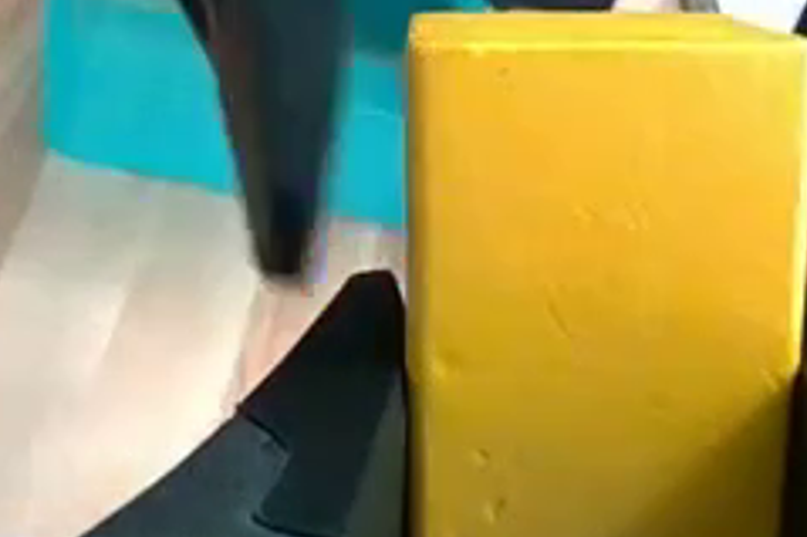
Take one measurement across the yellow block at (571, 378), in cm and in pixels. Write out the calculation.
Physical size ≈ 2.9 cm
Endpoints: (409, 376), (793, 381)
Size in pixels = √((793 − 409)² + (381 − 376)²) = 384 px
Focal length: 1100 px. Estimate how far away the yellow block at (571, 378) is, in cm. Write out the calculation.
Depth = focal length × physical size / size in pixels = 1100 × 2.9 / 384 = 8.3 cm
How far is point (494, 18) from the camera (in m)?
0.088
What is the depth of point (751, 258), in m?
0.079
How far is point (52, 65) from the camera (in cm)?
39.7
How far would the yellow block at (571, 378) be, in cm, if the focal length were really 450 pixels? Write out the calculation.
Depth = focal length × physical size / size in pixels = 450 × 2.9 / 384 = 3.4 cm
